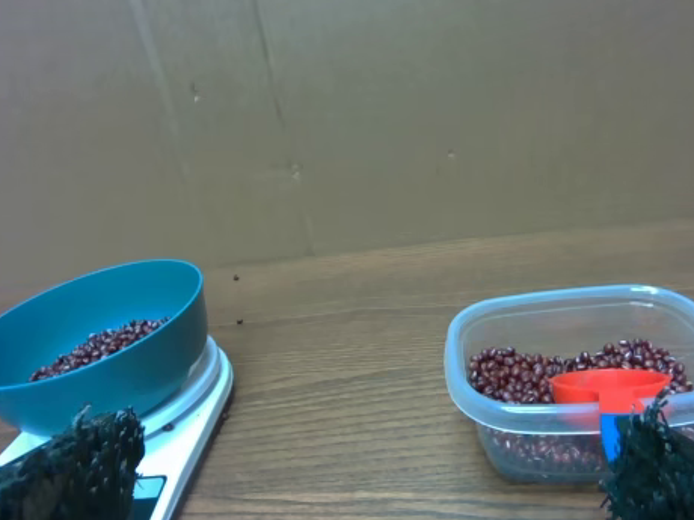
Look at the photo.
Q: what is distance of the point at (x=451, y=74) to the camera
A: 53.0 centimetres from the camera.
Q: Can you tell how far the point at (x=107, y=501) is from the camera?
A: Roughly 8.8 centimetres from the viewpoint.
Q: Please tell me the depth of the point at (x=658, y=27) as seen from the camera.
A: I'd estimate 47.6 centimetres.
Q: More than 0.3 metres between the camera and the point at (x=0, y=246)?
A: Yes.
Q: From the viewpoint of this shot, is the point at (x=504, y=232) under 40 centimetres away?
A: No.
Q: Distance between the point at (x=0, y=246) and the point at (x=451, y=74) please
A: Best guess: 66.8 centimetres.
